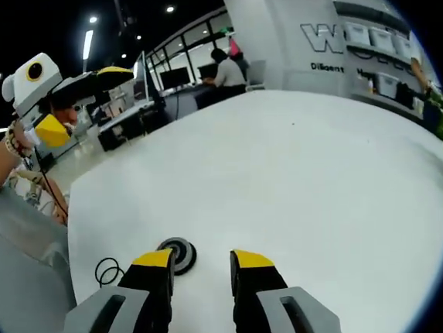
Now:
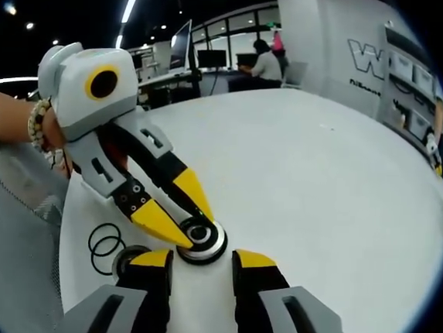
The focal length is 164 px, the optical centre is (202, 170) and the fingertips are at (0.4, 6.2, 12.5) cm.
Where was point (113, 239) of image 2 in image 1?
[113, 269]
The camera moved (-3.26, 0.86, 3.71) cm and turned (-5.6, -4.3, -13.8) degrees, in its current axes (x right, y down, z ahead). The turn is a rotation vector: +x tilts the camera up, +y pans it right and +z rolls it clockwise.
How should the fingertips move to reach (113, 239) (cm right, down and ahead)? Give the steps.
Same point in image 1: (113, 269)
Lens distortion: too large to triangulate
Depth by eye ≈ 14.2 cm
Right of the camera ≈ -9.4 cm
Down from the camera ≈ 7.2 cm
From the fingertips = (right, down, depth) - fingertips = (-9.4, 7.2, 14.2) - (0.4, 6.2, 12.5) = (-9.8, 1.0, 1.7) cm
Between the fingers? no
